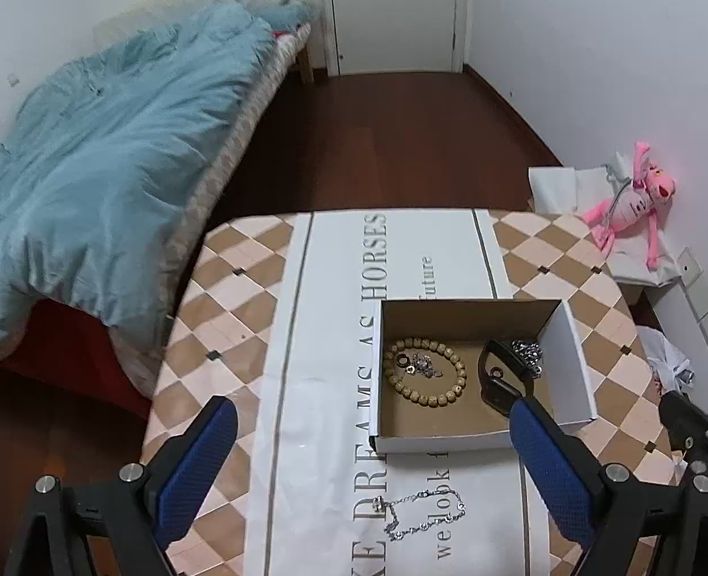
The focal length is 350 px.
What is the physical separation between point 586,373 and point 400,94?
1.99 metres

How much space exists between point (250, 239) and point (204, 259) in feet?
0.23

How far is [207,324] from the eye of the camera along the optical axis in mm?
385

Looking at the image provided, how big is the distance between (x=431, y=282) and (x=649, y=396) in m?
0.30

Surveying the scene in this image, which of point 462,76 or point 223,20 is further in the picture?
point 462,76

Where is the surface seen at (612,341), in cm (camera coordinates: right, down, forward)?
(30.0, 6.1, 32.4)

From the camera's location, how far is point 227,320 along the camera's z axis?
1.268 feet

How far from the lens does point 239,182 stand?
1.36 meters

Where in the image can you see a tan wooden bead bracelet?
[451,393]

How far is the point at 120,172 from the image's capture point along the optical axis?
1.248ft

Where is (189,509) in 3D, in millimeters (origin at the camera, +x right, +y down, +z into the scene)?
(-44, 56, 70)

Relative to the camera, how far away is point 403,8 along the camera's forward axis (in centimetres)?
169.1

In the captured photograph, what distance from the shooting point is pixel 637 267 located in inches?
27.11

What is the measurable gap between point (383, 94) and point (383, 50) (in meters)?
0.47

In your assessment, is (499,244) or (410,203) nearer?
(499,244)

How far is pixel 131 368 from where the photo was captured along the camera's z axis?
0.43 metres

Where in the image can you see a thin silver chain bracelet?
[422, 512]

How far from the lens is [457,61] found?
2.00m

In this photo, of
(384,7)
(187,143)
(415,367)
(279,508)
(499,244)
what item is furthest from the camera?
(384,7)
